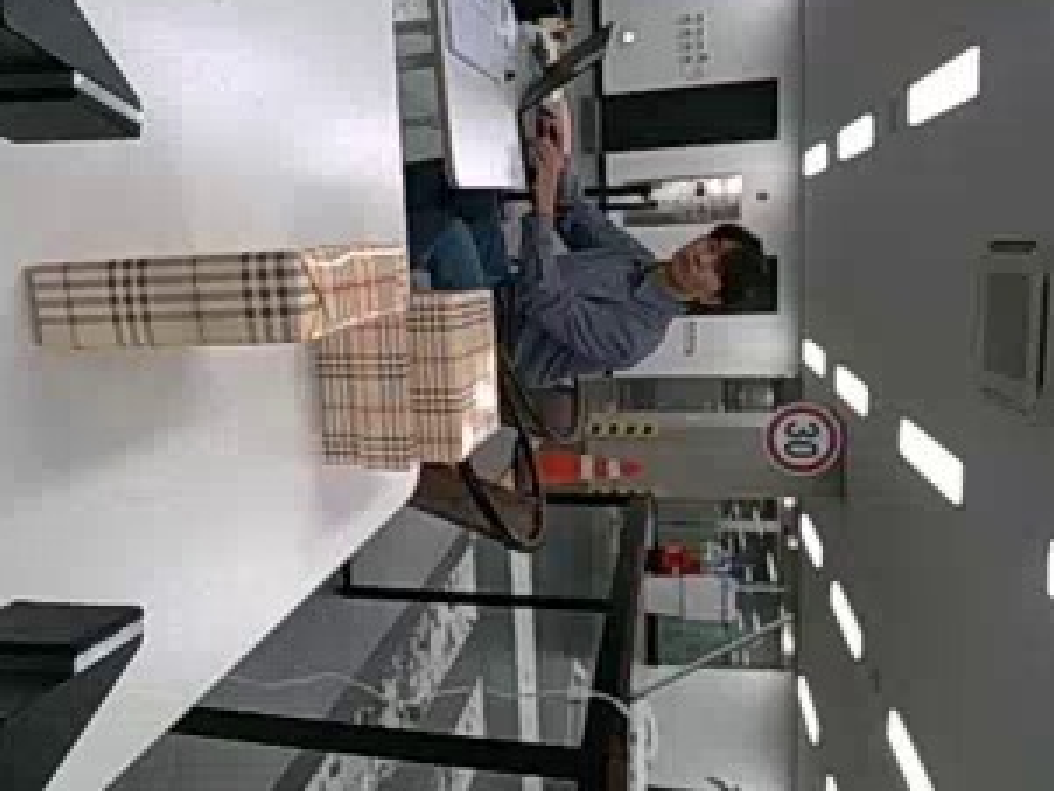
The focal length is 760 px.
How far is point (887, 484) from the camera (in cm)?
609.6
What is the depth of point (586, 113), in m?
10.182
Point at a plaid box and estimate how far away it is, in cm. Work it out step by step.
Pixel: (267, 295)
Endpoints: (214, 257), (220, 345)
Span in pixels = sqrt((220 - 214)^2 + (345 - 257)^2) = 88 px
Actual span ≈ 2.9 cm
Distance from the camera = focal length * actual span / span in pixels = 760 * 2.9 / 88 = 25.0 cm
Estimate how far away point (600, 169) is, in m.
10.361
